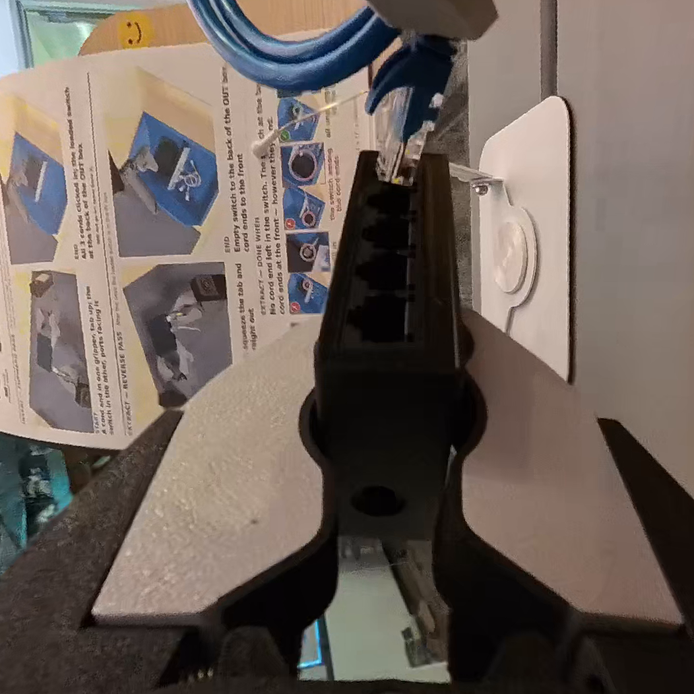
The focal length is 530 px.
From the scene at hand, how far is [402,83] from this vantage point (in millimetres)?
116

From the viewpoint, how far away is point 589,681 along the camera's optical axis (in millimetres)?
57

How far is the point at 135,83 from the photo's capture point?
0.38 meters

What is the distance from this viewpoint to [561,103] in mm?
367

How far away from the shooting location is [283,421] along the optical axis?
93 mm

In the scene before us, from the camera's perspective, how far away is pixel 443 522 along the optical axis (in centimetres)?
7.6

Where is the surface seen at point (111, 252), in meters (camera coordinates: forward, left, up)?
(0.406, 0.168, 0.068)

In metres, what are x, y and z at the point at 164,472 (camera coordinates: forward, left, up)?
(0.084, 0.027, -0.019)

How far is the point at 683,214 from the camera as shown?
26.5 centimetres

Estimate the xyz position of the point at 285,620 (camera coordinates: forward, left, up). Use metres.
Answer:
(0.072, 0.008, -0.037)

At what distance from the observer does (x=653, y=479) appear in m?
0.08

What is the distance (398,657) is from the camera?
3.85 m
